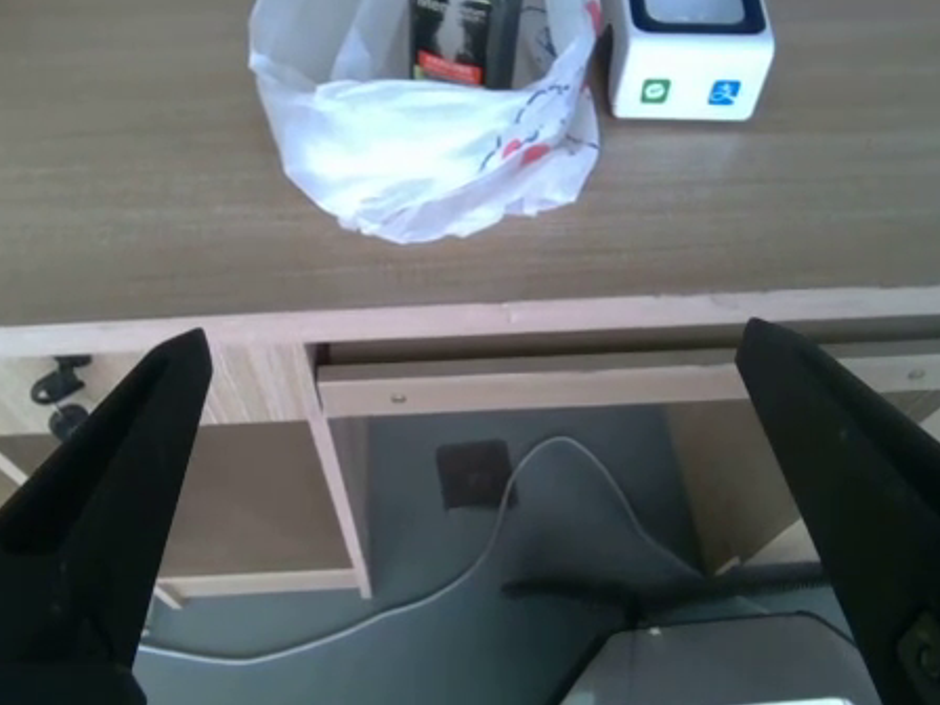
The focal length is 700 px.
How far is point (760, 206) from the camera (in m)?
0.43
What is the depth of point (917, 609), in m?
0.08
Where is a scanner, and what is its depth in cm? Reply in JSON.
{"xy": [691, 51], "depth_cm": 43.4}
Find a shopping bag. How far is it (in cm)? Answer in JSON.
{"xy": [408, 156], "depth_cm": 36.9}
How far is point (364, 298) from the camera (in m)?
0.39
